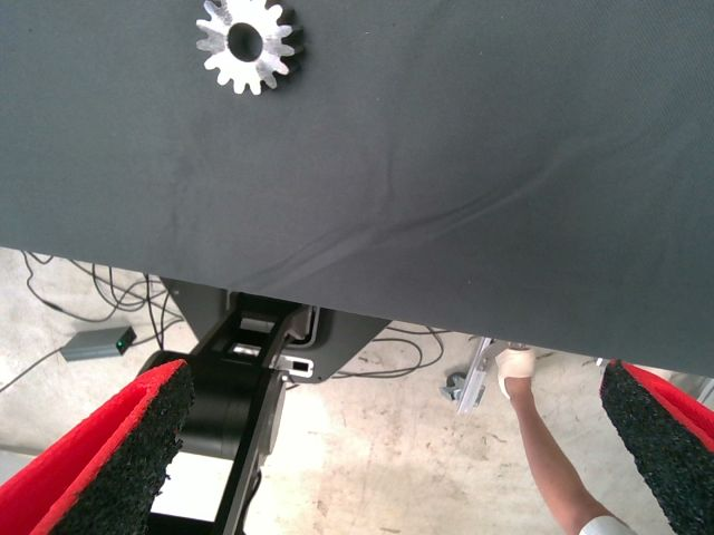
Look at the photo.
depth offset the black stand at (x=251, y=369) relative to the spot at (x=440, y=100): 381 mm
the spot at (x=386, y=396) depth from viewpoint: 1693 mm
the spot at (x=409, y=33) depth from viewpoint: 195 mm
